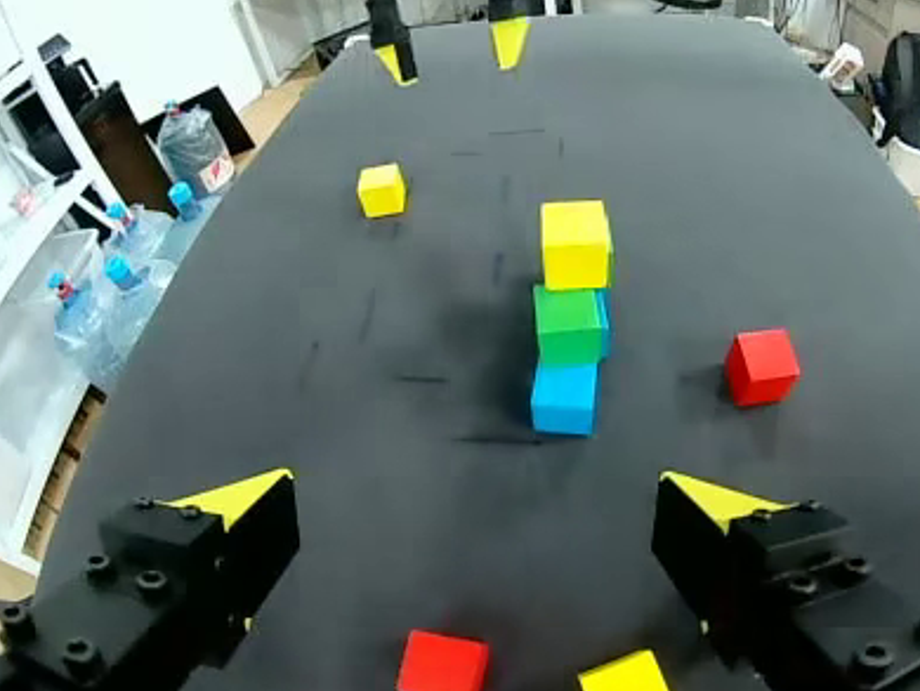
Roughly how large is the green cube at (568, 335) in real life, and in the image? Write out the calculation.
Actual size ≈ 3.5 cm
Edge pixels: (568, 291), (568, 364)
Size in pixels = 364 - 291 = 73 px
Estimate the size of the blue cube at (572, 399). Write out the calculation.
Actual size ≈ 3.1 cm
Edge pixels: (531, 399), (595, 399)
Size in pixels = 595 - 531 = 64 px
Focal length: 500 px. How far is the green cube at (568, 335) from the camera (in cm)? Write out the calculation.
Depth = focal length × actual size / size in pixels = 500 × 3.5 / 73 = 24.0 cm
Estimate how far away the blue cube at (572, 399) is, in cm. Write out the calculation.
Depth = focal length × actual size / size in pixels = 500 × 3.1 / 64 = 24.2 cm
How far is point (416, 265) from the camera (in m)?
0.35
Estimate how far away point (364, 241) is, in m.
0.38
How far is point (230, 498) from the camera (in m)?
0.09
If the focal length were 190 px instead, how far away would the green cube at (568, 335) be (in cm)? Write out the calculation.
Depth = focal length × actual size / size in pixels = 190 × 3.5 / 73 = 9.1 cm
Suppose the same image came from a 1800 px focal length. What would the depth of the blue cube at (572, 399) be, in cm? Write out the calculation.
Depth = focal length × actual size / size in pixels = 1800 × 3.1 / 64 = 87.2 cm
